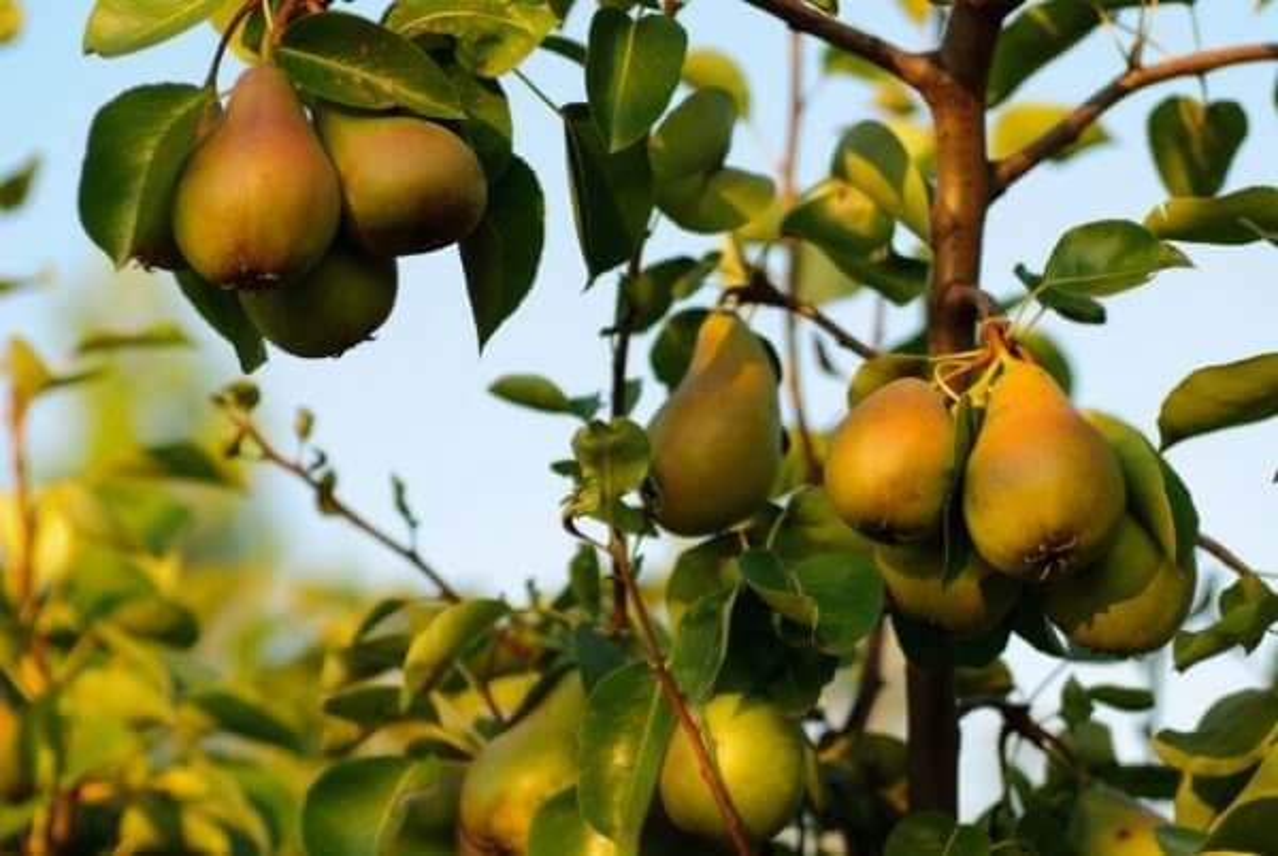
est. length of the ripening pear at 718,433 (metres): 0.10
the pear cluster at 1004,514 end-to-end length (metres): 0.16
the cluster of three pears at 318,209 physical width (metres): 0.12
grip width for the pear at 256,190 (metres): 0.06
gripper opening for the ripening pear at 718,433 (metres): 0.06
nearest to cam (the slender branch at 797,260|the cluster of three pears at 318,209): cluster of three pears
